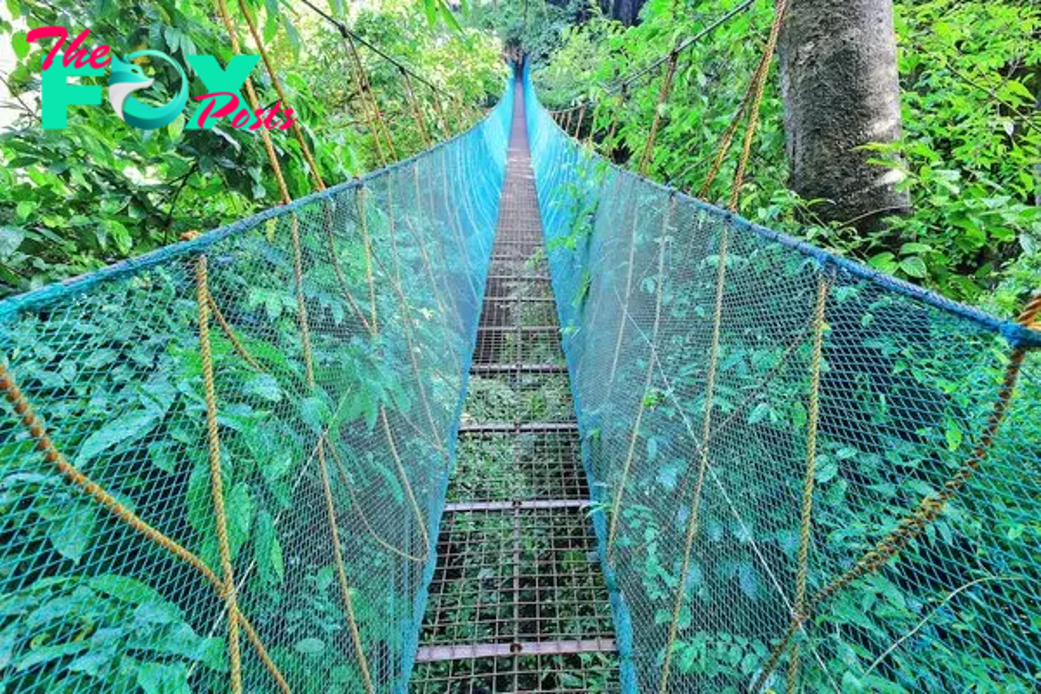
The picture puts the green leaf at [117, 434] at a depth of 43.4 inches.
